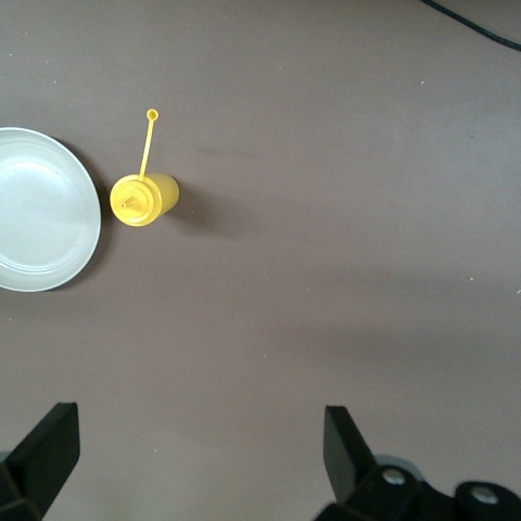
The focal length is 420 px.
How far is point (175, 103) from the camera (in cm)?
49.3
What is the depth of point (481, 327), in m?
0.543
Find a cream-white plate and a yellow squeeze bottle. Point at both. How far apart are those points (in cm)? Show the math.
Cream-white plate: pixel (18, 205), depth ≈ 51.9 cm
Yellow squeeze bottle: pixel (139, 198), depth ≈ 37.1 cm
Offset in the image plane ≈ 18.4 cm
Depth offset = 51.9 − 37.1 = 14.8 cm
Distance = √(offset in the image plane² + depth offset²) = √(18.4² + 14.8²) = 23.6 cm
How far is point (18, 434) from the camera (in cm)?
59.6
